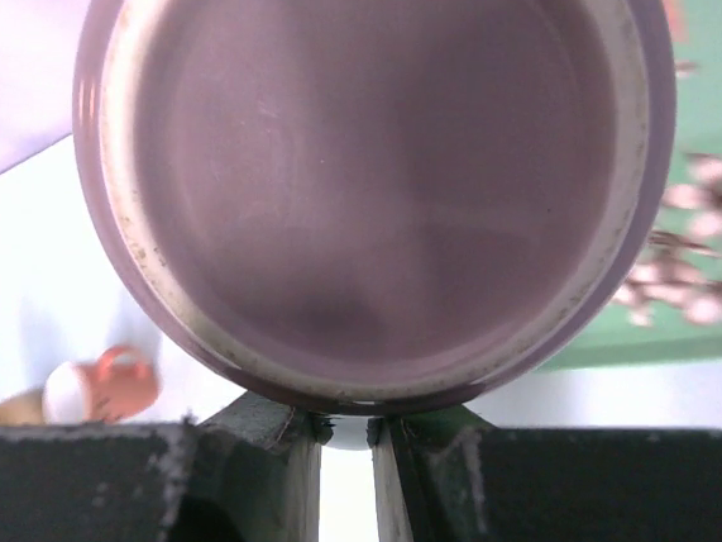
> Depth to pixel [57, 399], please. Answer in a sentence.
Along the camera's viewing axis, pixel [57, 399] is 47.4cm out.
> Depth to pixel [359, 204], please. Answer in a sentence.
Along the camera's viewing axis, pixel [359, 204] is 8.1cm out.
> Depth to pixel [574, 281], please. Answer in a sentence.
Along the camera's viewing axis, pixel [574, 281] is 8.1cm out.
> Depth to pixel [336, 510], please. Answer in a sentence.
Along the camera's viewing axis, pixel [336, 510] is 40.0cm out.
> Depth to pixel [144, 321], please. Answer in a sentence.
Along the camera's viewing axis, pixel [144, 321] is 53.3cm out.
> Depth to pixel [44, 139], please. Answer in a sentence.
Along the camera's viewing axis, pixel [44, 139] is 63.8cm out.
